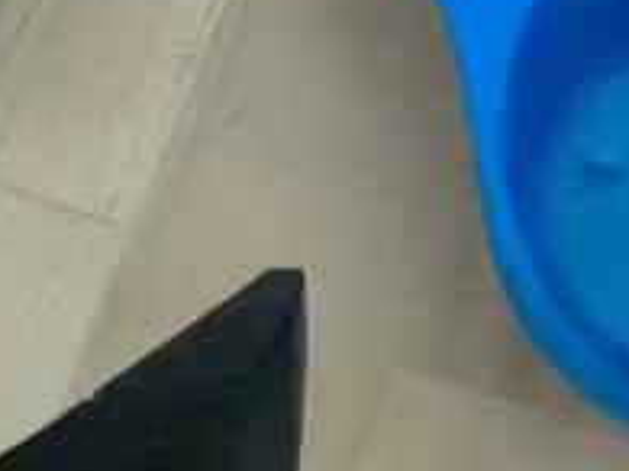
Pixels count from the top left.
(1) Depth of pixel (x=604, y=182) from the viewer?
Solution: Somewhere near 0.165 m.
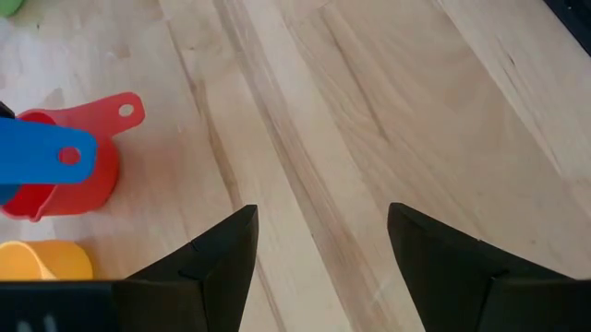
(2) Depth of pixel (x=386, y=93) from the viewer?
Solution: Somewhere near 0.195 m.
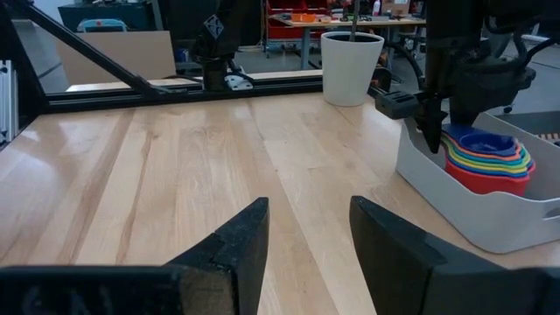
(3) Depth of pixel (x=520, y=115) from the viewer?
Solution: Somewhere near 2.763 m.
